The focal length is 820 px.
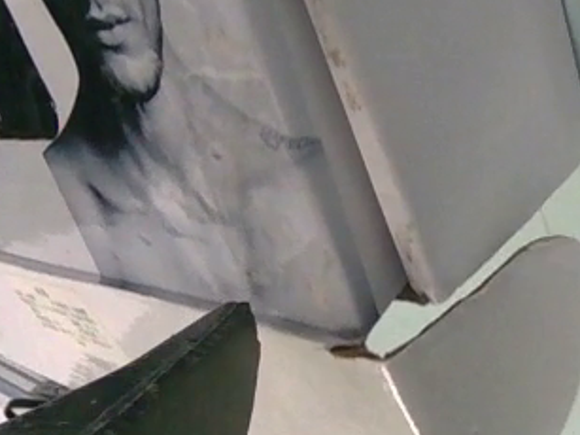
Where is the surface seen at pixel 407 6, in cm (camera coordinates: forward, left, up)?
(13.2, -1.9, 3.5)

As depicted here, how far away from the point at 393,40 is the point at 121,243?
8.4 cm

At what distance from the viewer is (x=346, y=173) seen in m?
0.131

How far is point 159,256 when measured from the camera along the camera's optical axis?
178mm

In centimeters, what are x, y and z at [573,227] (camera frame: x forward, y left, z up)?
(19.4, -7.1, -0.3)

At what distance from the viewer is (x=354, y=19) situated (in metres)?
0.125

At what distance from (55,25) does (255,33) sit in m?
0.055

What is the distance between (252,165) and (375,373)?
1.57 inches

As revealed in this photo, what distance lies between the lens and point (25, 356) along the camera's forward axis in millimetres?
295

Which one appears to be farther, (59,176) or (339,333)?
(59,176)

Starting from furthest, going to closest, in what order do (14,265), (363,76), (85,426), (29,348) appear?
(29,348)
(14,265)
(363,76)
(85,426)

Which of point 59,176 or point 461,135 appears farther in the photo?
point 59,176

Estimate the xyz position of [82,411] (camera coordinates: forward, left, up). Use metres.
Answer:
(0.097, 0.023, -0.022)

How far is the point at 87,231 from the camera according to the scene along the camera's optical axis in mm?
197

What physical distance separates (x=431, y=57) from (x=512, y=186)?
0.032 metres

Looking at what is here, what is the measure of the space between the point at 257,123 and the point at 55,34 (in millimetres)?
54

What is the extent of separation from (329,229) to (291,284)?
0.017 m

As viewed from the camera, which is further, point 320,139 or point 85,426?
point 320,139

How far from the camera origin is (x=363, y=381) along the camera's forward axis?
13.9 centimetres

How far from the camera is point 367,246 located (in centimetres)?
13.6

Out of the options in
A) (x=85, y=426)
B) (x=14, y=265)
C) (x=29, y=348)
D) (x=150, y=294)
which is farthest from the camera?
(x=29, y=348)

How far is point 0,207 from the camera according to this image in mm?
231

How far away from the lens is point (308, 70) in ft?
0.414
